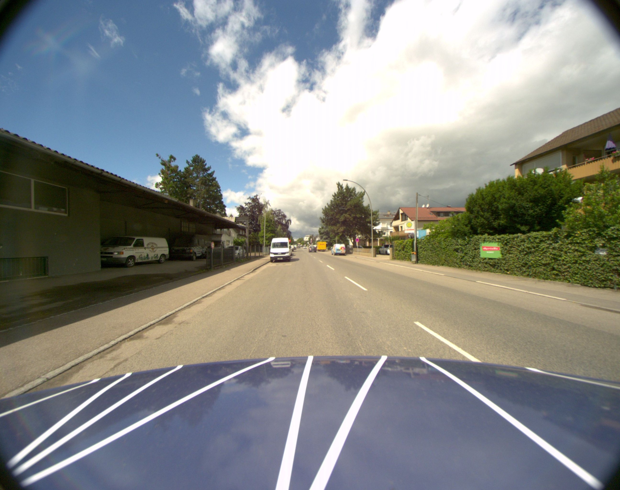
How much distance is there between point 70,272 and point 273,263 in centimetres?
1428

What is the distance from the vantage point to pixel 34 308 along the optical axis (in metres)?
5.43

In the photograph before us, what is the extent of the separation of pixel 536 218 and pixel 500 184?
2222mm

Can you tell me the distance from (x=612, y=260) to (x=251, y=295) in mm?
11333

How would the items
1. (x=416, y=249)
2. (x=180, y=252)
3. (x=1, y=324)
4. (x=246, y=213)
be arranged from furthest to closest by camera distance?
1. (x=246, y=213)
2. (x=180, y=252)
3. (x=416, y=249)
4. (x=1, y=324)

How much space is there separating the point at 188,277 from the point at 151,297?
3.81m

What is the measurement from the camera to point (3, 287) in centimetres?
747

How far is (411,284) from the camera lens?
9053 mm

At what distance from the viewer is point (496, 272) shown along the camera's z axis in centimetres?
1055

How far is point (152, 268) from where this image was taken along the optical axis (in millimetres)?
13429

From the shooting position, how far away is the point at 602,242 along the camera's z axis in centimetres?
681

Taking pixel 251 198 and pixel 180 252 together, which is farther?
pixel 251 198

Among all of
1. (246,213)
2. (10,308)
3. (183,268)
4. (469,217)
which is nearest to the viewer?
(10,308)

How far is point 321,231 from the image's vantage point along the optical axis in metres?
74.3

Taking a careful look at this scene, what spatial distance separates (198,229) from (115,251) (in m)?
13.8

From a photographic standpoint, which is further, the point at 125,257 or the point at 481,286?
the point at 125,257

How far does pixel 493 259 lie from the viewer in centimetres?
1084

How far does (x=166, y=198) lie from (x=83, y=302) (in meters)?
6.33

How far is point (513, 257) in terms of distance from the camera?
31.7 feet

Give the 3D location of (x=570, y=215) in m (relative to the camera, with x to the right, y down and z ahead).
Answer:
(9.11, -1.14, 7.66)

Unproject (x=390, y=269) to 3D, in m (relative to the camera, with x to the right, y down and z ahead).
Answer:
(5.10, 1.43, 13.94)

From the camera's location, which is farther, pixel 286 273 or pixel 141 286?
pixel 286 273

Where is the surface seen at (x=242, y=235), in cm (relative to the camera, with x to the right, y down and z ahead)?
(-1753, -295, 5520)
